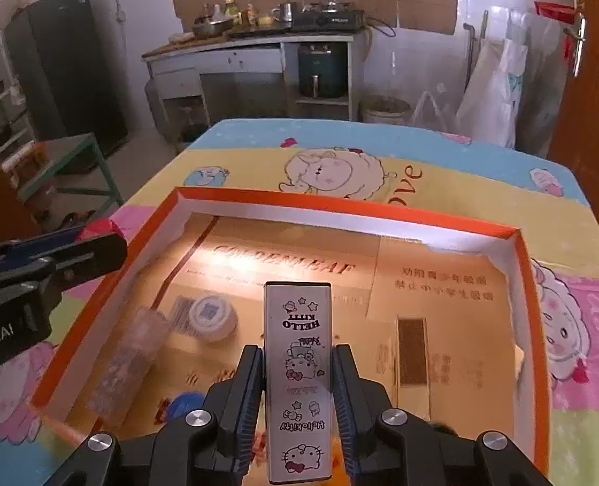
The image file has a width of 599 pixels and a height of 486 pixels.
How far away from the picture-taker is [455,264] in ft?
0.749

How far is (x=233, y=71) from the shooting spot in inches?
60.08

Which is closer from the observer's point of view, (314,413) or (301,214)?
(314,413)

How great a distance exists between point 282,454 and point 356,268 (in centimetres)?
15.4

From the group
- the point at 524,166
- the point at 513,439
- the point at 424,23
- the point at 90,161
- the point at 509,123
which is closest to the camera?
the point at 513,439

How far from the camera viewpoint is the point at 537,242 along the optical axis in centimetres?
24.9

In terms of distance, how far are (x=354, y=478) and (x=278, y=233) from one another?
8.82 inches

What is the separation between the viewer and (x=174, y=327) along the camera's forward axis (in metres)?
0.210

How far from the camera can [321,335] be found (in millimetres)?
118

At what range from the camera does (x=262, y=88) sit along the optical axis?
1.783m

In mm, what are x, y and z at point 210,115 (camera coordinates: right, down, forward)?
(-515, -759, 1793)

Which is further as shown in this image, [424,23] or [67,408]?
[424,23]

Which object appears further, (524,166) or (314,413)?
(524,166)

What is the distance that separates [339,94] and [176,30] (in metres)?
1.363

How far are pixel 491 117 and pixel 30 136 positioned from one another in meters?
2.841

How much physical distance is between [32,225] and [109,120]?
260.5cm

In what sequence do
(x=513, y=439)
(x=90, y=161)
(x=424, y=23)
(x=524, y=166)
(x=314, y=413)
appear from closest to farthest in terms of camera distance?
(x=314, y=413) < (x=513, y=439) < (x=524, y=166) < (x=424, y=23) < (x=90, y=161)

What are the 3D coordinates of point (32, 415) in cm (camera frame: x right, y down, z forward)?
(-20.2, 12.4, 16.1)

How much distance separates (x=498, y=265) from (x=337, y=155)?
21.5 centimetres

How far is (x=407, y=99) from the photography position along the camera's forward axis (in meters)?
1.773

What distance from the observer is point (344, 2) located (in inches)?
50.13

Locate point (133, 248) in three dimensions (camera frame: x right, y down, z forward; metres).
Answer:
(-0.134, 0.003, 0.244)

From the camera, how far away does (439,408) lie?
154 mm
